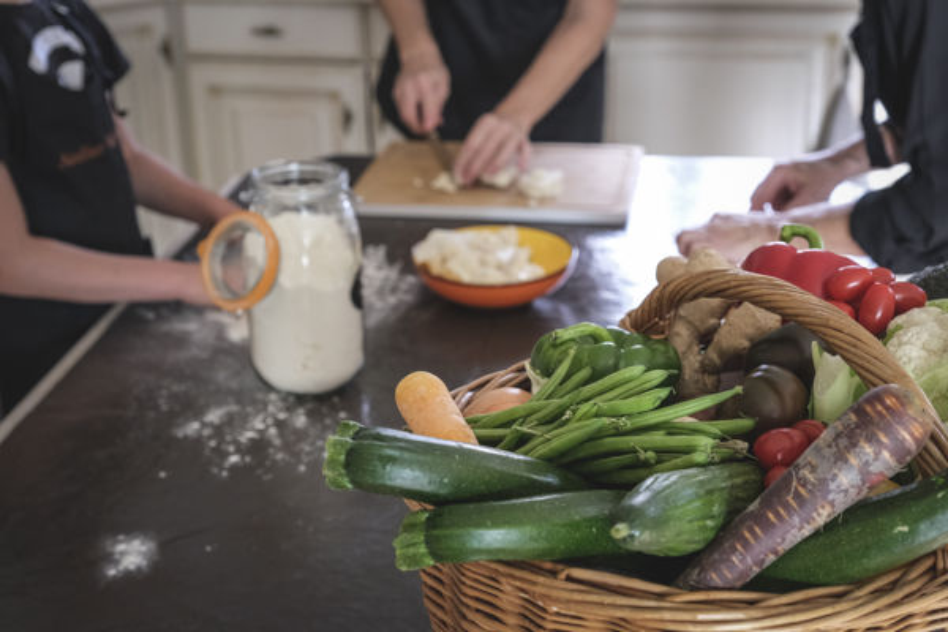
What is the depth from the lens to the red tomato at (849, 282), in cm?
83.5
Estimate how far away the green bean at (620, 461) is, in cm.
69.0
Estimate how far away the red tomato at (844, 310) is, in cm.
83.6
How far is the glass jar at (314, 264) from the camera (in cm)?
113.1
